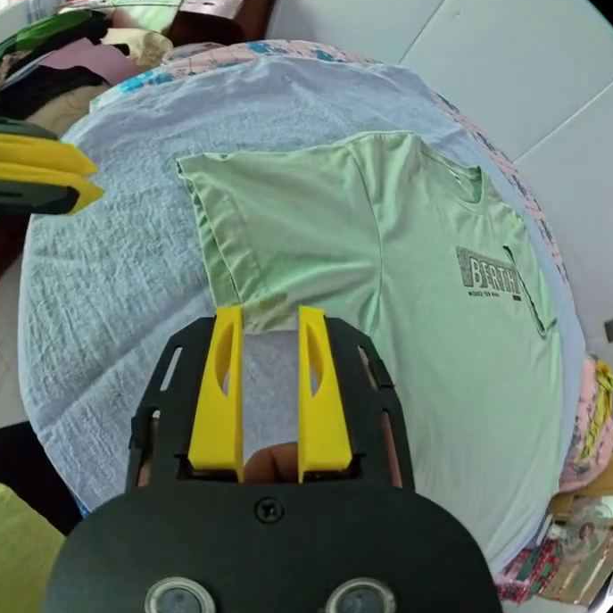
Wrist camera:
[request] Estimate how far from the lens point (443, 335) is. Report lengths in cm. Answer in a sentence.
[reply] In this image, the depth of point (443, 335) is roughly 25.8 cm.
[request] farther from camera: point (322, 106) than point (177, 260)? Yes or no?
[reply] yes
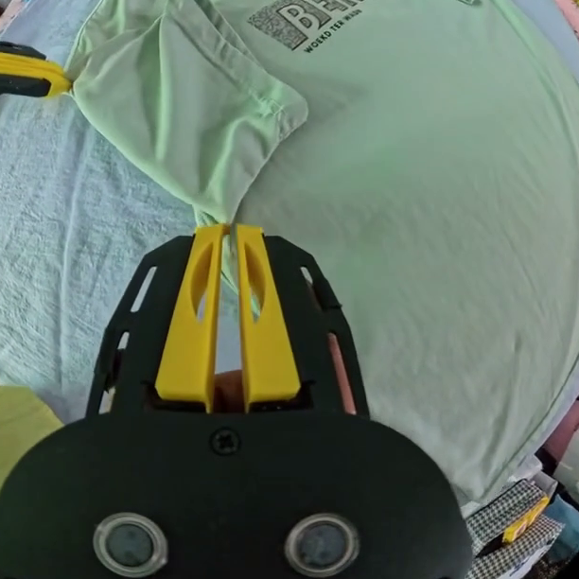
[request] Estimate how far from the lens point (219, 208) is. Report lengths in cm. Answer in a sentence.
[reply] In this image, the depth of point (219, 208) is roughly 16.9 cm.
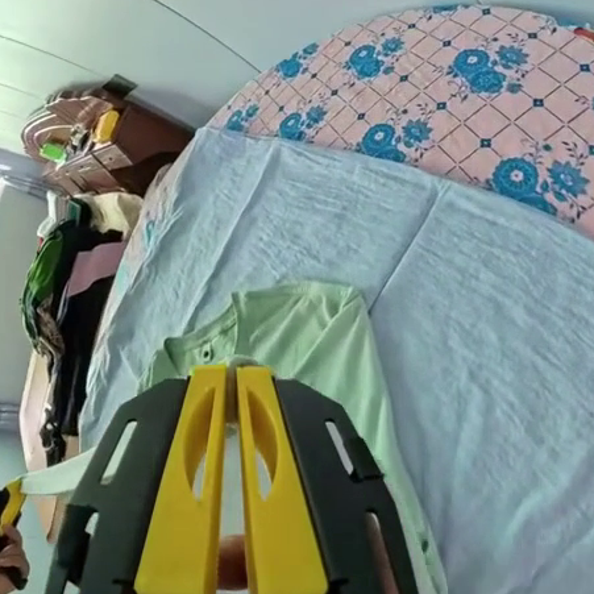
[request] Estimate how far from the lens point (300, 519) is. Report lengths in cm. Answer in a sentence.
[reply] In this image, the depth of point (300, 519) is roughly 6.4 cm.
